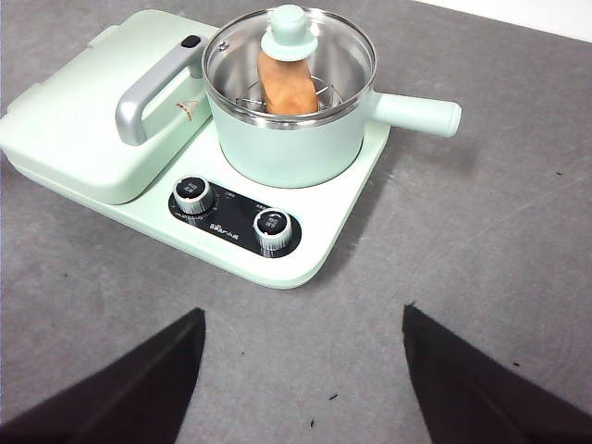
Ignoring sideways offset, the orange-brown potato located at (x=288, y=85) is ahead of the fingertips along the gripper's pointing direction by 11.4 in.
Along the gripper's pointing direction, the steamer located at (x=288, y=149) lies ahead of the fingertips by 10.0 in.
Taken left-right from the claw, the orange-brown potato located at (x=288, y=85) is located 0.6 in to the left.
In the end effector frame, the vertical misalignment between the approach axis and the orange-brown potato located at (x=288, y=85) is 2.0 in up.
